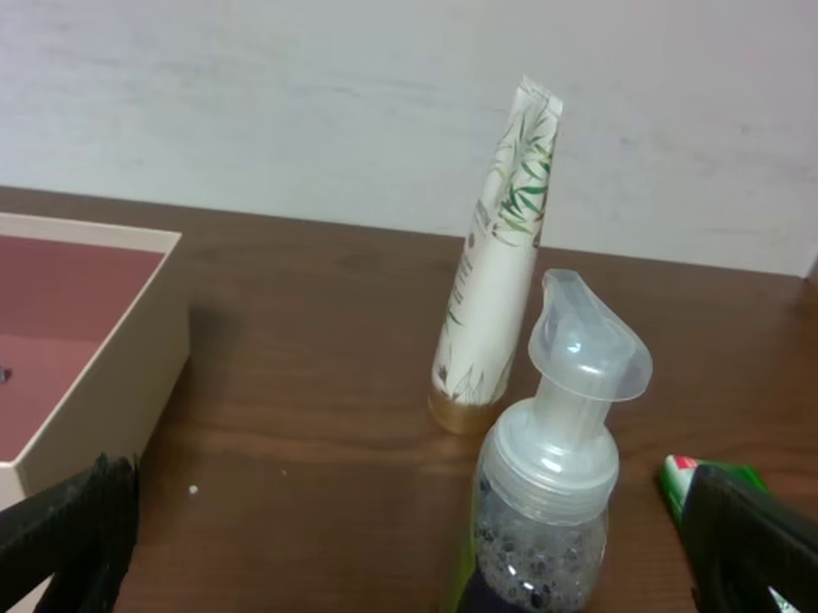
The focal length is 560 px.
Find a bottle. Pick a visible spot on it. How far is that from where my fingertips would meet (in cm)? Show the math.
Where the fingertips would meet: at (407, 507), depth ≈ 9.5 cm
Bottle: at (547, 458), depth ≈ 16.6 cm
Ahead = object depth - fingertip depth = 16.6 - 9.5 = 7.1 cm
Right of the fingertips ≈ 4.2 cm
Down from the fingertips ≈ 1.2 cm
Total distance = √(ahead² + right² + down²) = √(7.1² + 4.2² + 1.2²) = 8.3 cm
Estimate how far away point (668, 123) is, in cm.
57.2
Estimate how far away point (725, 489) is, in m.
0.084
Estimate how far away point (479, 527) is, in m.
0.178
